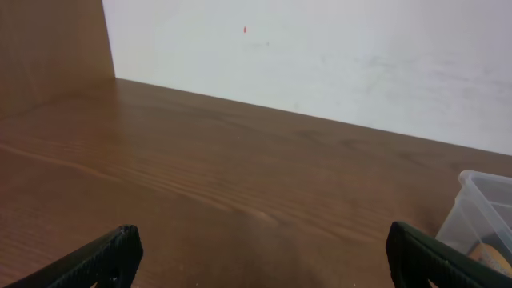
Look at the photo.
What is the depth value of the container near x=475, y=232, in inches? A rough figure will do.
around 9 in
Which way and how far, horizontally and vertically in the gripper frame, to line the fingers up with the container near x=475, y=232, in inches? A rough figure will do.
8 in right / 4 in down
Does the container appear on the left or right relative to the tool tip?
right
